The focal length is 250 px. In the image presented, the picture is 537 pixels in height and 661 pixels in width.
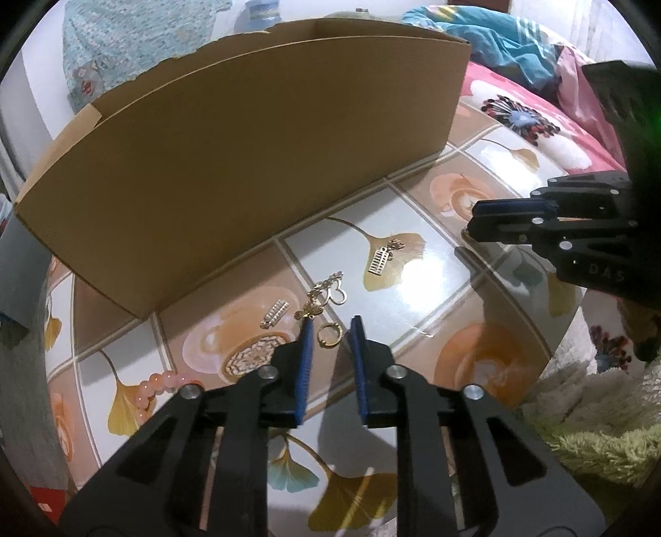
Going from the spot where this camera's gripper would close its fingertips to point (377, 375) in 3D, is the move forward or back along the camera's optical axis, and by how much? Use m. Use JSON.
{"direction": "back", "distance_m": 0.051}

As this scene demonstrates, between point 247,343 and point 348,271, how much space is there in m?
0.070

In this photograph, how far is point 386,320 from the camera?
0.131 metres

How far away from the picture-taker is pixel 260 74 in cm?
7.6

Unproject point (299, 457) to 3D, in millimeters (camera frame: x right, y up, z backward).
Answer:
(-16, -93, -94)

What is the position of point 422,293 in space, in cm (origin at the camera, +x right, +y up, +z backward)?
(5.2, -1.8, -13.8)

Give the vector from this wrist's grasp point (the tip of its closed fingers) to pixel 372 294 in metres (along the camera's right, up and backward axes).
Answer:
(0.023, 0.017, -0.009)

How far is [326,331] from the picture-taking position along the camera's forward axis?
0.423 ft

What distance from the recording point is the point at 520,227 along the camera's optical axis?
11.3 centimetres

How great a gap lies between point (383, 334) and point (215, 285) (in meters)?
0.103

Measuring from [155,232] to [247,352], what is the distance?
78 millimetres

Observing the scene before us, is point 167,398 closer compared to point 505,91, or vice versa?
point 167,398

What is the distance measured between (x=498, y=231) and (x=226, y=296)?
0.541 ft

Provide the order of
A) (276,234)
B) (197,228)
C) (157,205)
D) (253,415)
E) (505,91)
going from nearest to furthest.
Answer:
(253,415) < (157,205) < (197,228) < (276,234) < (505,91)

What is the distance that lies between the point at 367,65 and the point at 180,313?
0.574ft

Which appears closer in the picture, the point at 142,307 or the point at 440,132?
the point at 142,307

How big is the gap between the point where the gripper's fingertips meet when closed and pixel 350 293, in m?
0.023

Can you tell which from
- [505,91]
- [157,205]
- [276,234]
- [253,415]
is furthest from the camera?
[505,91]

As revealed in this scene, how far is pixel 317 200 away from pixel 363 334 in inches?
3.76

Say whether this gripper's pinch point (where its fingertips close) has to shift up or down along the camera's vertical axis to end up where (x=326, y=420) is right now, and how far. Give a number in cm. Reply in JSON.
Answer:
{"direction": "down", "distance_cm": 4.0}

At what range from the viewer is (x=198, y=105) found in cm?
7.1

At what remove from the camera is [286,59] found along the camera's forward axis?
0.076 meters

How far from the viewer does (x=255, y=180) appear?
119 mm

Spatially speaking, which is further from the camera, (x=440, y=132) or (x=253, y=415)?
(x=440, y=132)

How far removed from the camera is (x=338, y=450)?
96 mm

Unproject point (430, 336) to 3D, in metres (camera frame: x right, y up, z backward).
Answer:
(0.053, -0.040, -0.125)

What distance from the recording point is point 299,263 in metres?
0.151
